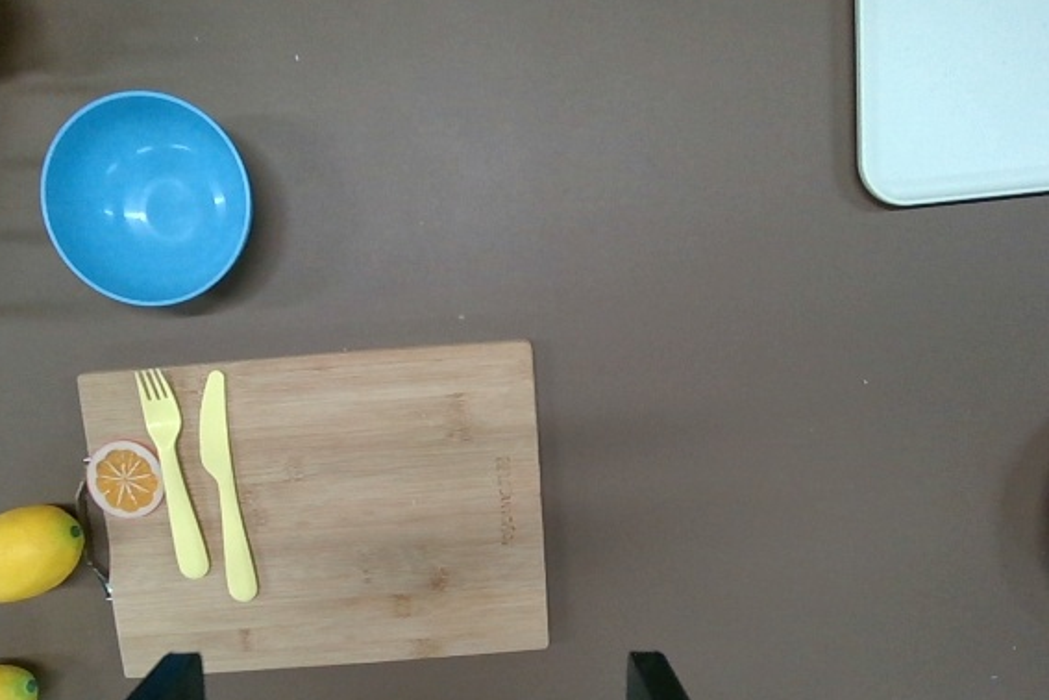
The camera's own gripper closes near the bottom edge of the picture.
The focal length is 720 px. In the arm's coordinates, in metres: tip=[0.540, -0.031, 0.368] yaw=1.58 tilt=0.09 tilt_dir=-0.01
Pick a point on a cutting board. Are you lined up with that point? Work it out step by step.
Cutting board: at (330, 500)
Going straight down, the gripper lands at: (449, 393)
Gap right in the picture ≈ -0.090 m
Gap up in the picture ≈ -0.077 m
Picture right, in the arm's axes = (cos(yaw), sin(yaw)) = (cos(1.58), sin(1.58)) = (-0.009, 1.000)
Picture up, in the arm's axes = (-sin(yaw), cos(yaw)) = (-1.000, -0.009)
Move = gap right · picture right + gap up · picture up = -0.090 · (-0.009, 1.000) + (-0.077) · (-1.000, -0.009) = (0.078, -0.089) m
Goal = tip + move = (0.540, -0.031) + (0.078, -0.089) = (0.618, -0.120) m
Length of the move = √(0.078² + (-0.089)²) = 0.118 m
Lined up (within 0.02 m)? 0.118 ≥ 0.02, so no
